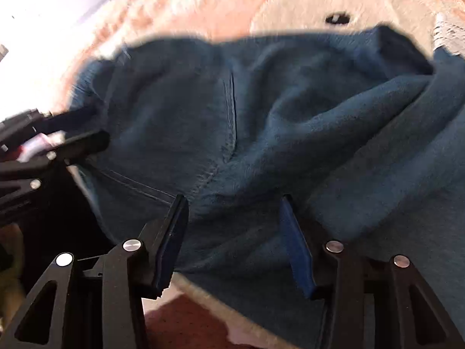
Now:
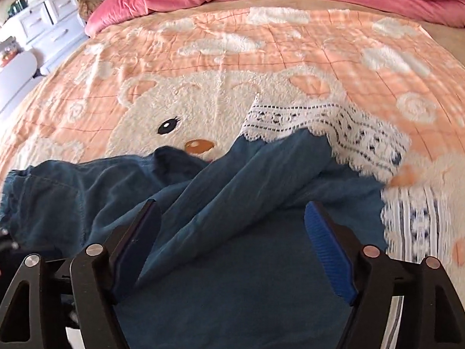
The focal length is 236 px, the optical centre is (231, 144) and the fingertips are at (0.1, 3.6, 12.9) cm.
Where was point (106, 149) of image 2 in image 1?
[252, 33]
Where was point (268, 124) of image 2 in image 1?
[462, 44]
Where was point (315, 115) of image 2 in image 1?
out of view
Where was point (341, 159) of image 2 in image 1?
out of view
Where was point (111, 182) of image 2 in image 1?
[288, 63]
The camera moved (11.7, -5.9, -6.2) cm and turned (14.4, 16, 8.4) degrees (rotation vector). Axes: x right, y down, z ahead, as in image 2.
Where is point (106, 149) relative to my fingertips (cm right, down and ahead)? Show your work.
In image 1: (252, 33)
Lens distortion: too large to triangulate
Depth ≈ 29.7 cm
Right of the camera ≈ -17.4 cm
Down from the camera ≈ 0.7 cm
Offset = (right, down, depth) - fingertips = (-17.4, 0.7, 29.7) - (0.1, 3.6, 12.9) = (-17.5, -2.9, 16.8) cm
If I closed now, would that point be between the fingertips? no
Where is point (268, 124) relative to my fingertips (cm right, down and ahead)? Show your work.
In image 1: (462, 44)
Lens distortion: too large to triangulate
Depth ≈ 25.9 cm
Right of the camera = (x - centre x) * depth / focal length = (268 - 231) * 25.9 / 236 = 4.1 cm
Down from the camera = (y - centre y) * depth / focal length = (124 - 144) * 25.9 / 236 = -2.2 cm
Offset = (right, down, depth) - fingertips = (4.1, -2.2, 25.9) - (0.1, 3.6, 12.9) = (4.0, -5.8, 13.0) cm
If I closed now, would that point be between the fingertips? no
